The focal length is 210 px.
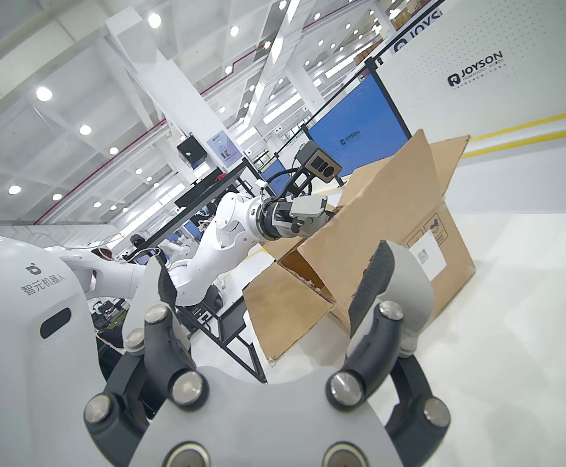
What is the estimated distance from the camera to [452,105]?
1678 mm

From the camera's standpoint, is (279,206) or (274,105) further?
(274,105)

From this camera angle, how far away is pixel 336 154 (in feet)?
9.911

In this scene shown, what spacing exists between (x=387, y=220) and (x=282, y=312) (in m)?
0.213

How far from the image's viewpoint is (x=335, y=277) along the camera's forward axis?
0.276m

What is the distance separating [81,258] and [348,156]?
9.905 ft

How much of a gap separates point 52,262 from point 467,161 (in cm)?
244.0

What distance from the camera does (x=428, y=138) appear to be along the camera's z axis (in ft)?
6.593

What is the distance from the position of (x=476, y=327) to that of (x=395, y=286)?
35.2cm

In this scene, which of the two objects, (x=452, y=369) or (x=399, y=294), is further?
(x=452, y=369)

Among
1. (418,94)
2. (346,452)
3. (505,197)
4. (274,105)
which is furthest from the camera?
(274,105)

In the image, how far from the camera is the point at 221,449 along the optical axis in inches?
1.97

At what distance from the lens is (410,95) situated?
1857 mm

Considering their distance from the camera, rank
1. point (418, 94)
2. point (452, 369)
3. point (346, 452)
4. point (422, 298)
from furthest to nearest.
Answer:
point (418, 94) → point (452, 369) → point (422, 298) → point (346, 452)

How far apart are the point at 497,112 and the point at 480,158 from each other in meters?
0.370

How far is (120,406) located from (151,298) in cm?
3.6

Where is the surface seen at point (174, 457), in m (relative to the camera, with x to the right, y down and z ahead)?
(-0.025, 0.053, 0.049)

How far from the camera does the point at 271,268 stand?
55.7 centimetres

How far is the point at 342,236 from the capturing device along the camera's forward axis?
26.9 centimetres

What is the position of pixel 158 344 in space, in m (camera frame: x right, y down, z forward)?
(-0.039, 0.036, 0.070)

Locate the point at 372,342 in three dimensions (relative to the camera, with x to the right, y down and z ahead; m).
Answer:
(0.029, 0.034, 0.066)

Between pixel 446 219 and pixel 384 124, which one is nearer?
pixel 446 219

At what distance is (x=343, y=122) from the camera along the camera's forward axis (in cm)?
257.0
